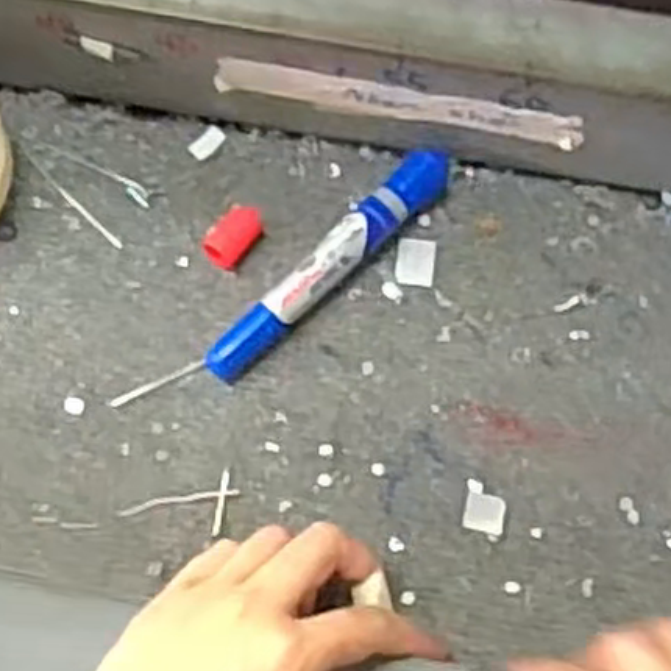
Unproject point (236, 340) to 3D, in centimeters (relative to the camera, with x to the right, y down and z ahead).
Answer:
(-4.2, 0.2, 48.4)

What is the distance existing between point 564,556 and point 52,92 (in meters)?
0.311

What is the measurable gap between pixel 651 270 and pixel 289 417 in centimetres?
17.4

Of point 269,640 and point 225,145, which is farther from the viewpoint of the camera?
point 225,145

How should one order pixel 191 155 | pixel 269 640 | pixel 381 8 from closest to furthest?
pixel 269 640 → pixel 381 8 → pixel 191 155

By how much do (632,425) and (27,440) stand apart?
10.09 inches

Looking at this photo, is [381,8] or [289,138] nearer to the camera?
[381,8]

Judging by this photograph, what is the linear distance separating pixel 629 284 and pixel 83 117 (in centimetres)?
25.9

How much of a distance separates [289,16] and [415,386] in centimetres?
16.2

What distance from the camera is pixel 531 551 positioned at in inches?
18.58

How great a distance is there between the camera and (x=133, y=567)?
46.0 cm

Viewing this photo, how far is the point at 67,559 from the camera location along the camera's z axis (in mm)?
461

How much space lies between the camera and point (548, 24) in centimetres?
45.3

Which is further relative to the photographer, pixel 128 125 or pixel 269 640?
pixel 128 125

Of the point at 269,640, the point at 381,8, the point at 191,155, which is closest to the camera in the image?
the point at 269,640

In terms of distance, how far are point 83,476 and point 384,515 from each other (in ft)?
0.414

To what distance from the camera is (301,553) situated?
42.6 cm

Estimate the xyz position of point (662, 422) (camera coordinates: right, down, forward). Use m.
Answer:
(0.140, 0.037, 0.490)

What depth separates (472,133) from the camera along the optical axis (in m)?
0.511

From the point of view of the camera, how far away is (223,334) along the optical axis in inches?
19.10

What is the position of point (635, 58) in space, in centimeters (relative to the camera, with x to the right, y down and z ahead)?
(11.8, -10.9, 44.9)

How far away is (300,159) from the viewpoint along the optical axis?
1.727ft

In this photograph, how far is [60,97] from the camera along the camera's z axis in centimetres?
53.2
